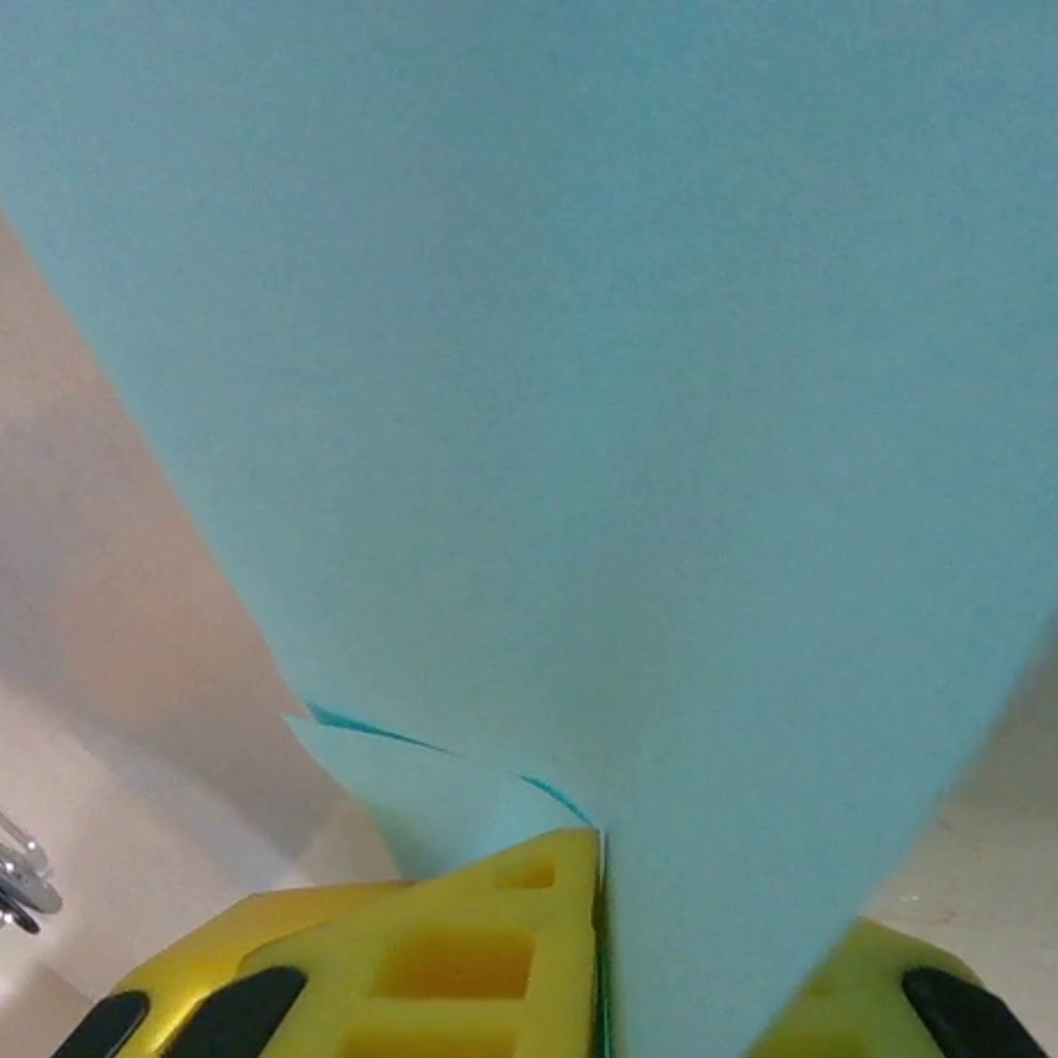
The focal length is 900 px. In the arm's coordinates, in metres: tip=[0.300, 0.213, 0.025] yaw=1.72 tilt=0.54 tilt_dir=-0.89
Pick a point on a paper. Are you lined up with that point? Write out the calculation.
Paper: at (653, 399)
Where the gripper would land: (632, 820)
Error right in the image ≈ -0.001 m
Error up in the image ≈ 0.052 m
Image right, in the arm's axes = (cos(yaw), sin(yaw)) = (cos(1.72), sin(1.72)) = (-0.149, 0.989)
Image up, in the arm's axes = (-sin(yaw), cos(yaw)) = (-0.989, -0.149)
Move = error right × image right + error up × image up = -0.001 × (-0.149, 0.989) + 0.052 × (-0.989, -0.149) = (-0.051, -0.009) m
Target = tip + move = (0.300, 0.213) + (-0.051, -0.009) = (0.249, 0.204) m
Length of the move = √((-0.051)² + (-0.009)²) = 0.052 m
Lined up (within 0.02 m)? 0.052 ≥ 0.02, so no
